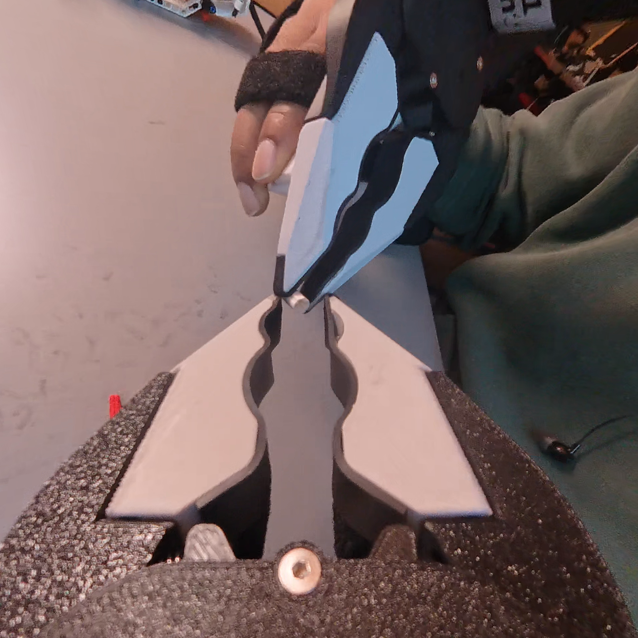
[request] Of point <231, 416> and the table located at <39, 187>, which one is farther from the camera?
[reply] The table located at <39, 187> is the farther one.
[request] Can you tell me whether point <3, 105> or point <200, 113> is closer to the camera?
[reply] Point <3, 105> is the nearer one.
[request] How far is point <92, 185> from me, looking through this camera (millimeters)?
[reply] Close to 227 millimetres.
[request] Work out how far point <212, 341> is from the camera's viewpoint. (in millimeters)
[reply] Estimated at 108 millimetres.
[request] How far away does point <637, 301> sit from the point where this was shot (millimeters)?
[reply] About 219 millimetres.
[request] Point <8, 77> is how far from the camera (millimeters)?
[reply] I'd estimate 238 millimetres.
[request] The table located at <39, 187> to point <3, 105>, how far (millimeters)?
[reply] Around 66 millimetres, point to point.
